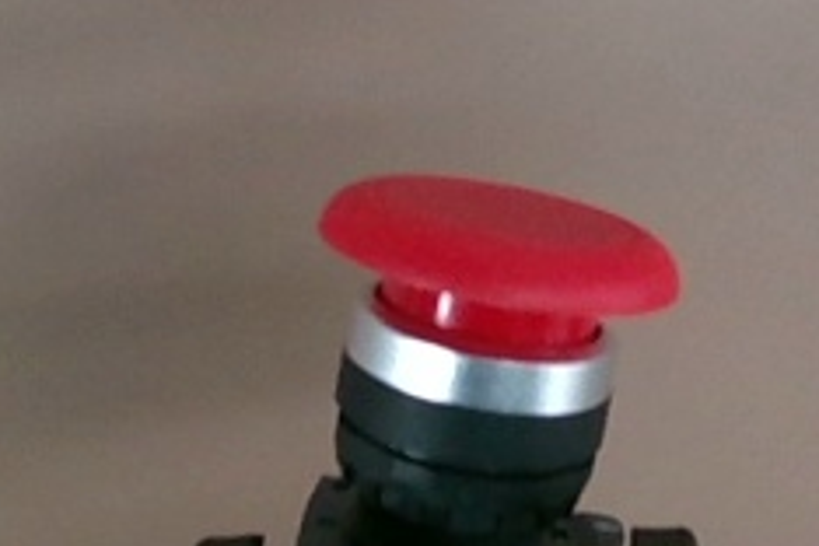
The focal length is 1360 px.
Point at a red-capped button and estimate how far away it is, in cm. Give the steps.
Location: (491, 267)
Edge pixels: (319, 227), (664, 307)
Apparent size = sqrt((664 - 319)^2 + (307 - 227)^2) = 354 px
True size: about 3.9 cm
Distance = focal length * true size / apparent size = 1360 * 3.9 / 354 = 15.0 cm
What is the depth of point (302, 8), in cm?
37.2
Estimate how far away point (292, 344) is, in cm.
38.9
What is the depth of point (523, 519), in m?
0.138
